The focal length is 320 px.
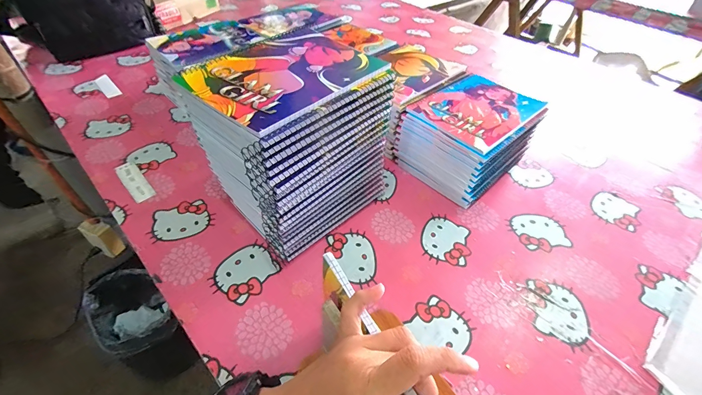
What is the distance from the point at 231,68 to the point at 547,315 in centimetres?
48.7

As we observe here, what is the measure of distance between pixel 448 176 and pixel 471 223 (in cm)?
8.4

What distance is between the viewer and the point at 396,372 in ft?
0.616

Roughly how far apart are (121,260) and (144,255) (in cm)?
77.0

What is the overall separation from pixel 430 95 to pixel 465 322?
0.367 m

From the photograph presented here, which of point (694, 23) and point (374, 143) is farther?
point (694, 23)

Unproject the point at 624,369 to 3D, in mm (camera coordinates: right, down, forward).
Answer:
(317, 200, 371)

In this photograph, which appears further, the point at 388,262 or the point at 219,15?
the point at 219,15

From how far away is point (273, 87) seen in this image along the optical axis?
0.333 metres

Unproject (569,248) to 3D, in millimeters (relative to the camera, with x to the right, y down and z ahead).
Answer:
(332, 78, 486)

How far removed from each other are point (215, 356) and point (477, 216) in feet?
1.376

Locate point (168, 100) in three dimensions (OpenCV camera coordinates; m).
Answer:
(-0.415, -0.220, 0.726)

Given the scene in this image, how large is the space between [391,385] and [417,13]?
1327 mm

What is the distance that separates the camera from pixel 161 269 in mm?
434

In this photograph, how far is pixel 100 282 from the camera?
38.39 inches

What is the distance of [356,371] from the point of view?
0.196 metres

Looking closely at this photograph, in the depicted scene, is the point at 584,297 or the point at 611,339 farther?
the point at 584,297

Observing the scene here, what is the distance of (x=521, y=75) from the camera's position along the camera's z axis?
2.951 feet

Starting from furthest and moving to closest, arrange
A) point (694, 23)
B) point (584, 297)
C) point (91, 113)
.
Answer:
point (694, 23), point (91, 113), point (584, 297)

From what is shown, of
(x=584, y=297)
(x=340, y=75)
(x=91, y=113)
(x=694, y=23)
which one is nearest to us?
(x=340, y=75)

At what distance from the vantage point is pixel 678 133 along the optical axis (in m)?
0.754

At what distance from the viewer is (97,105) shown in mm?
689

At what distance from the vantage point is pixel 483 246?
0.480 metres
